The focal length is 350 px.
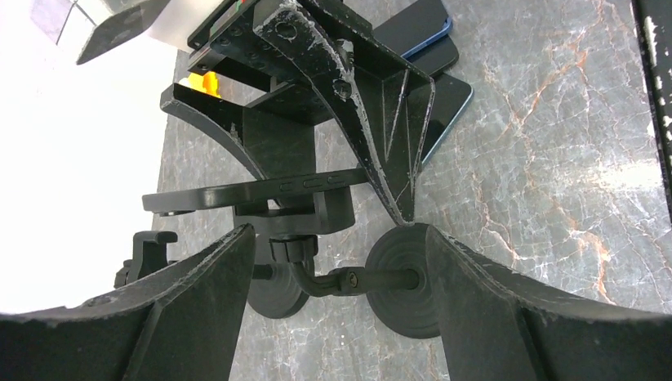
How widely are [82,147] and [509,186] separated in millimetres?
638

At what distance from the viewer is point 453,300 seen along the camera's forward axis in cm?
11.0

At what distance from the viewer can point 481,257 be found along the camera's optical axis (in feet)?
0.35

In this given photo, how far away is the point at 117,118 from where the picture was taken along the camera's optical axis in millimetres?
636

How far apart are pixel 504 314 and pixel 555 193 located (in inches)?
11.00

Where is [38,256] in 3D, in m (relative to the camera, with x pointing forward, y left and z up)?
(0.527, 0.437, -0.097)

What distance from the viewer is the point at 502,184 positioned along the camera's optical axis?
0.33 m

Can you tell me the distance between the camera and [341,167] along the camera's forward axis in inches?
17.16

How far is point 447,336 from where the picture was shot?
116mm

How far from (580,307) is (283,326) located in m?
0.41

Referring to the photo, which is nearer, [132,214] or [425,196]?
[425,196]

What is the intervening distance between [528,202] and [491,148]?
6.3 cm

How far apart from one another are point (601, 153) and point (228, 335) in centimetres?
32.5

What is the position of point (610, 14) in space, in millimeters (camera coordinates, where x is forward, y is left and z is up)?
(308, -247, 158)

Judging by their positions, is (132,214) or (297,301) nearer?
(297,301)

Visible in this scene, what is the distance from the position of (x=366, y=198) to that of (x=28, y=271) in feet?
1.65

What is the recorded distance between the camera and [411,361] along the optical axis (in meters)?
0.34

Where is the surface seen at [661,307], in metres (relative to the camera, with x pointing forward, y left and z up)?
(0.253, -0.242, -0.086)

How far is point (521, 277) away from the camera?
0.299 feet

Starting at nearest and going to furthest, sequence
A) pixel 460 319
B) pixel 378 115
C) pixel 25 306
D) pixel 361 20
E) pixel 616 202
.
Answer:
1. pixel 460 319
2. pixel 361 20
3. pixel 378 115
4. pixel 616 202
5. pixel 25 306

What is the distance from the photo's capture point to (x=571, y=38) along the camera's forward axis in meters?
0.32

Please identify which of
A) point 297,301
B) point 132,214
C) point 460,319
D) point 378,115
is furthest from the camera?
point 132,214

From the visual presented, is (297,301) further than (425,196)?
Yes
